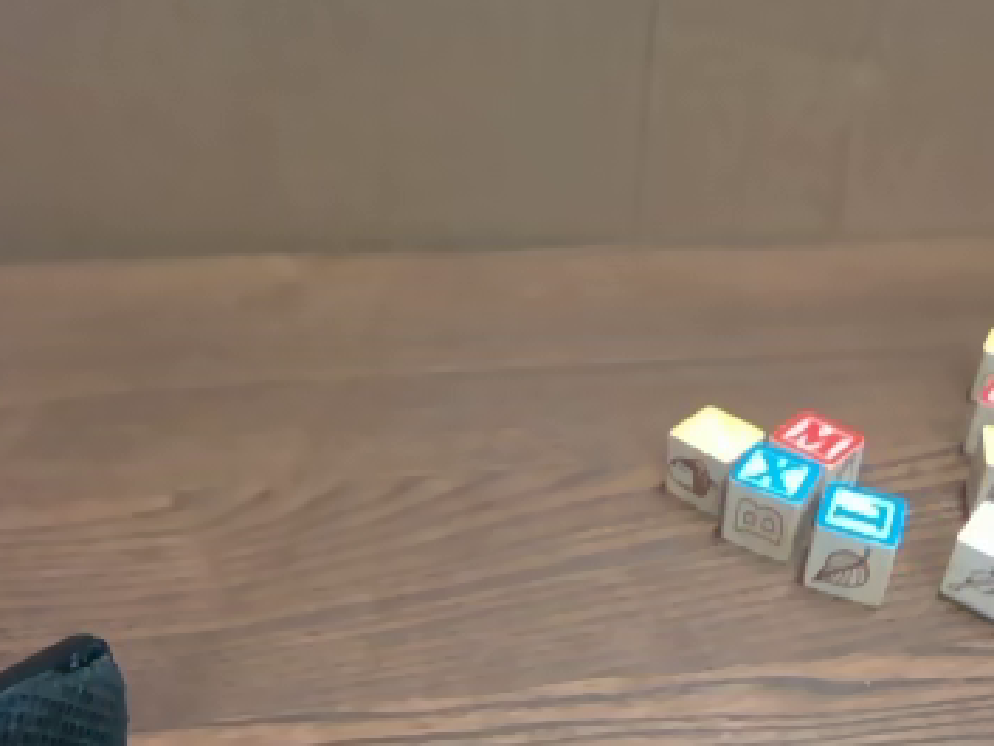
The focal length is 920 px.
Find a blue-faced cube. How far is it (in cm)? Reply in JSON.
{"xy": [860, 519], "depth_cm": 33.7}
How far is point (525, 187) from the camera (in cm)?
60.6
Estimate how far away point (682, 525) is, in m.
0.378
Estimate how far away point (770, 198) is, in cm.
63.7
